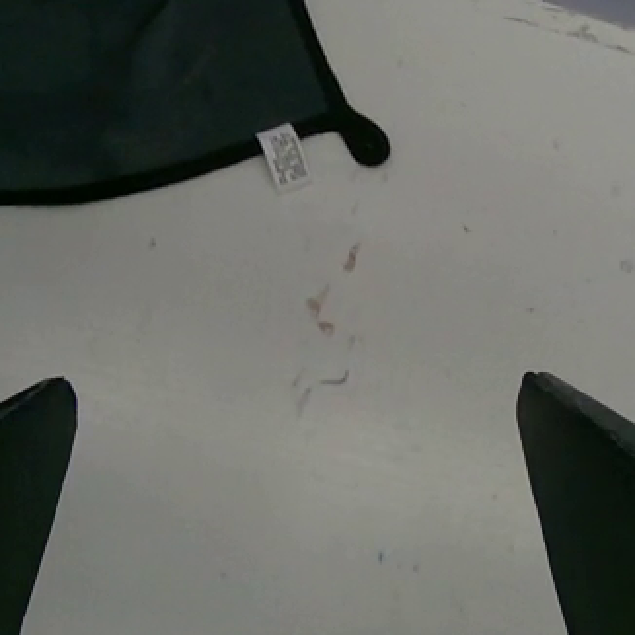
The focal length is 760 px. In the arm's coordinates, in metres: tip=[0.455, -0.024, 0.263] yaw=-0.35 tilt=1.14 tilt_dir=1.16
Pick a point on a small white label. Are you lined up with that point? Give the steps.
Small white label: pixel (281, 147)
Where the gripper would land if lowered straight down: (252, 447)
Offset right in the image ≈ 0.011 m
Offset up in the image ≈ 0.162 m
Image right, in the arm's axes = (cos(yaw), sin(yaw)) = (cos(-0.35), sin(-0.35)) = (0.939, -0.343)
Image up, in the arm's axes = (-sin(yaw), cos(yaw)) = (0.343, 0.939)
Move = offset right × image right + offset up × image up = 0.011 × (0.939, -0.343) + 0.162 × (0.343, 0.939) = (0.066, 0.148) m
Target = tip + move = (0.455, -0.024) + (0.066, 0.148) = (0.521, 0.124) m
Distance to move = √(0.066² + 0.148²) = 0.162 m
Lined up (within 0.02 m)? 0.162 ≥ 0.02, so no
